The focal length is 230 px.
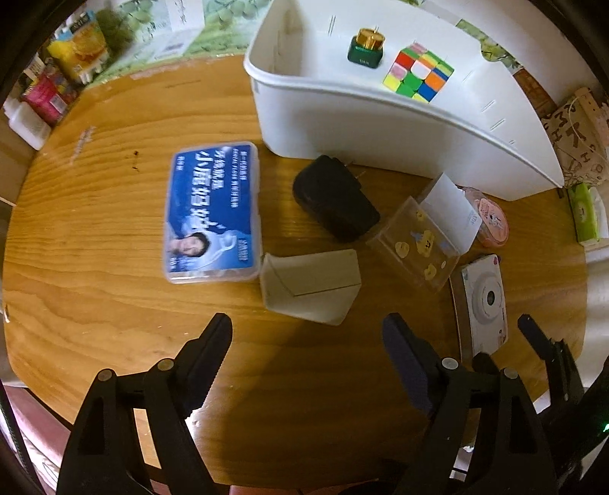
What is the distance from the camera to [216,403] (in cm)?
13.8

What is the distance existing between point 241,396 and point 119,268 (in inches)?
5.40

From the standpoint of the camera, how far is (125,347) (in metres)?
0.134

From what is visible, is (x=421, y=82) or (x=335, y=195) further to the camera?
(x=421, y=82)

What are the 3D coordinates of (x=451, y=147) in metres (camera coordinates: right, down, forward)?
(0.102, -0.075, 0.126)

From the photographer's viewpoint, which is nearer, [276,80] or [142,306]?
[276,80]

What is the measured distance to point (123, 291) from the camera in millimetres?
141

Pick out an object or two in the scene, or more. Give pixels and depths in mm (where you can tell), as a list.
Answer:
- wooden table [95, 236]
- beige folded box [310, 284]: 134 mm
- small gold-capped green bottle [366, 47]
- colour cube [417, 72]: 158 mm

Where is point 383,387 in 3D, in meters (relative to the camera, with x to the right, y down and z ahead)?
(0.061, 0.102, 0.154)

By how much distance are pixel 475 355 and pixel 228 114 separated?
30.0cm

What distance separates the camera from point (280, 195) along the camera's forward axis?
0.167m

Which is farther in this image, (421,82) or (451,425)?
(421,82)

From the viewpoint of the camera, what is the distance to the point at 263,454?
0.440 feet

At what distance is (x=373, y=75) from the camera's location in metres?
0.200

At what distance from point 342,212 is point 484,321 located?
0.153 meters

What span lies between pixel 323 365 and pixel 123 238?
18.5cm

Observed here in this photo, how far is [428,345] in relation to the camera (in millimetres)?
79

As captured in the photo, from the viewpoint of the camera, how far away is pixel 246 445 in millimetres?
134
